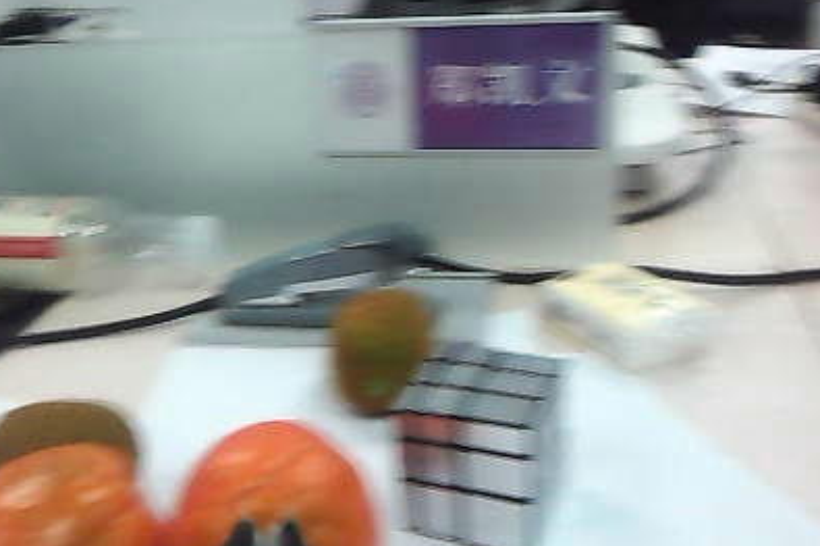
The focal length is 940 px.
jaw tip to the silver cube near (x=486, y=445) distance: 28.3 cm
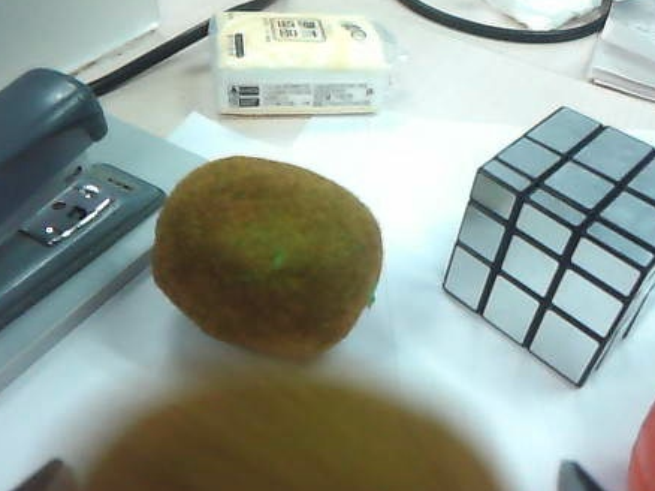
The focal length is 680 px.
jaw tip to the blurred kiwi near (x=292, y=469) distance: 9.9 cm
